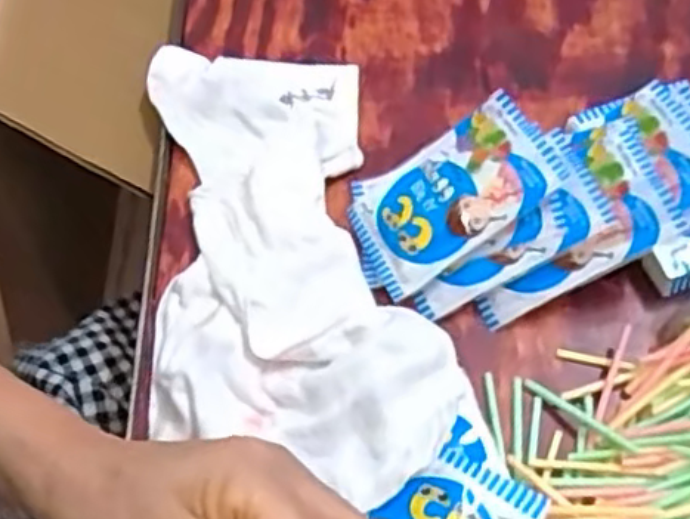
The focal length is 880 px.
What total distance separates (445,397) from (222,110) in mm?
211

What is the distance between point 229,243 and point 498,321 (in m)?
0.14

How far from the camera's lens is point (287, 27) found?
0.55 m

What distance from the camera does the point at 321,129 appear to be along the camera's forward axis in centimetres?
49.0

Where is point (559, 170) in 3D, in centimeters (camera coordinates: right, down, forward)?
(10.3, -4.3, 43.4)

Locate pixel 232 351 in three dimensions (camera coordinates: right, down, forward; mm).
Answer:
(-55, 45, 429)

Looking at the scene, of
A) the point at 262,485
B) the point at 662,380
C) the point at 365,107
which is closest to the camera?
the point at 262,485

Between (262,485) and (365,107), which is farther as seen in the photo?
(365,107)

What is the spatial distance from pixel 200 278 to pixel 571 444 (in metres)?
0.20

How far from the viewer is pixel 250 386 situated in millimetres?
426

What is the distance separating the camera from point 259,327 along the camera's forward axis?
437 mm

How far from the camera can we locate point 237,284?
44.8cm

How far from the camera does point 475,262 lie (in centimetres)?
44.6

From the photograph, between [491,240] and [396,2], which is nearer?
[491,240]

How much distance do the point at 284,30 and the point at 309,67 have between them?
4.5 centimetres

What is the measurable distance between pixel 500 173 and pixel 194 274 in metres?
0.16

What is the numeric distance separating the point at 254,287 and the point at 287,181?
0.209 feet

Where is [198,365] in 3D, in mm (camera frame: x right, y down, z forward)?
(-71, 52, 423)

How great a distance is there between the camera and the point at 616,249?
1.403 ft

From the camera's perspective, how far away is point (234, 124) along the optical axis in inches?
19.80

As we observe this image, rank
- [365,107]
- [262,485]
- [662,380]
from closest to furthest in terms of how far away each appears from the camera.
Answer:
[262,485] → [662,380] → [365,107]

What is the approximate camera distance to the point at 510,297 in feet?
1.46
